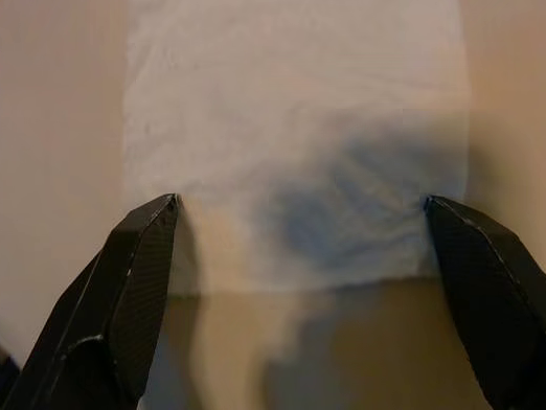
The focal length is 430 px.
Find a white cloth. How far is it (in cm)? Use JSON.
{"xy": [297, 86], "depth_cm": 10.9}
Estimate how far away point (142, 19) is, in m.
0.12
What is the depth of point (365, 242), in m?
0.10
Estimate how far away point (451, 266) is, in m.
0.09
